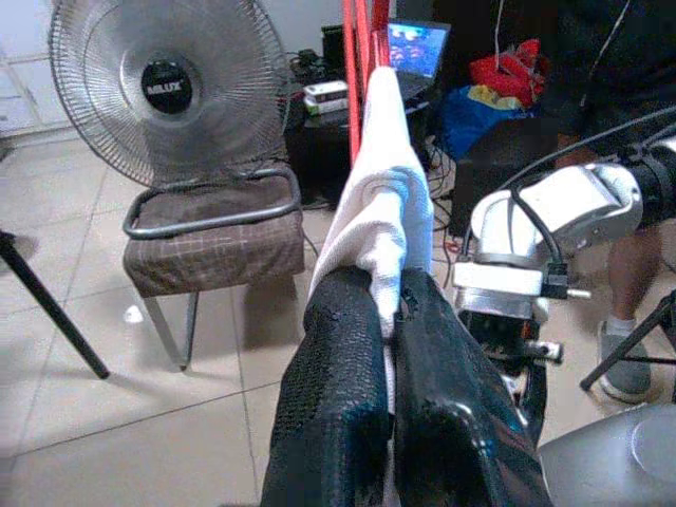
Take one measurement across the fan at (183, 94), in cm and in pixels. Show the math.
Real size ≈ 46.1 cm
Endpoints: (59, 94), (282, 94)
Size in the image = 282 − 59 = 223 px
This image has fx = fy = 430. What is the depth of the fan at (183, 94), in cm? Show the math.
Depth = focal length × real size / size in the image = 430 × 46.1 / 223 = 88.9 cm
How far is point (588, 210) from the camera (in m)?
0.30
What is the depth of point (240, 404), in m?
1.13
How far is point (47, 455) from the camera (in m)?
1.05
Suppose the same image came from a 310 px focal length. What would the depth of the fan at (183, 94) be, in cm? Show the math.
Depth = focal length × real size / size in the image = 310 × 46.1 / 223 = 64.1 cm
